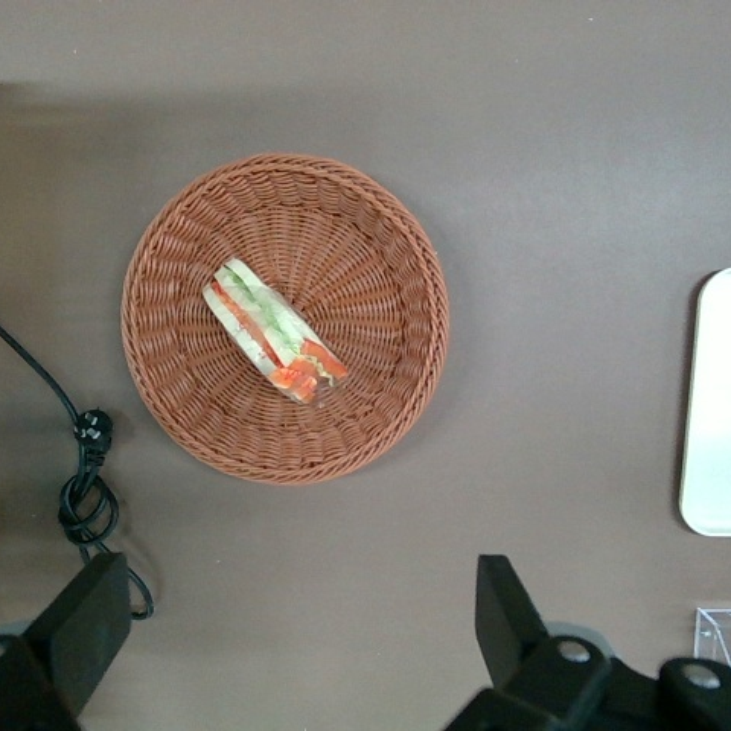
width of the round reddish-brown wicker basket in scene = 11.4 inches.
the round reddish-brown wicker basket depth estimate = 21.7 inches.
